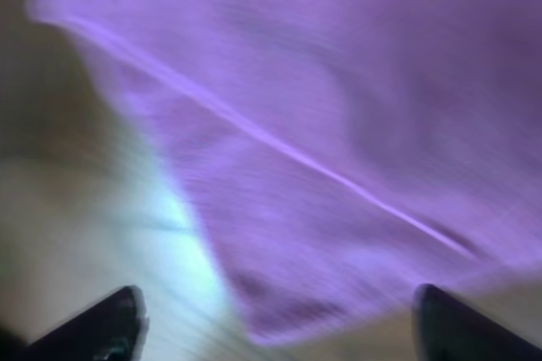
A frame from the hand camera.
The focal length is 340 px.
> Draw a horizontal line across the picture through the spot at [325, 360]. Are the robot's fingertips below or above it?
Above.
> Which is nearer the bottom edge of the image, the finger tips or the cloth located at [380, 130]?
The finger tips.
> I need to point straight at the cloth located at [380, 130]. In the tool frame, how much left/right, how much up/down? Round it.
6 centimetres right, 2 centimetres up.
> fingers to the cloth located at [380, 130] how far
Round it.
13 centimetres.
